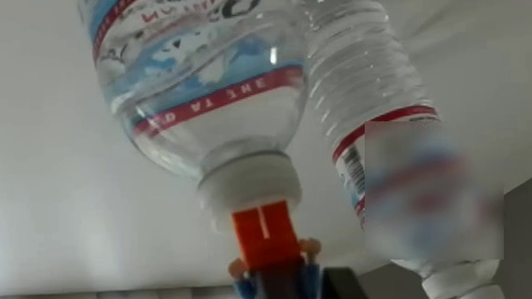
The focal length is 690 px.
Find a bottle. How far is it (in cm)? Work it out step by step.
Pixel: (424, 208)
Edges: (343, 183), (443, 126)
Apparent size = sqrt((443 - 343)^2 + (183 - 126)^2) = 115 px
True size: about 6.0 cm
Distance = focal length * true size / apparent size = 690 * 6.0 / 115 = 36.0 cm
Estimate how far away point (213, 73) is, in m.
0.189
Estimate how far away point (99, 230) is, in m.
0.639
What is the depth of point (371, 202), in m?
0.375
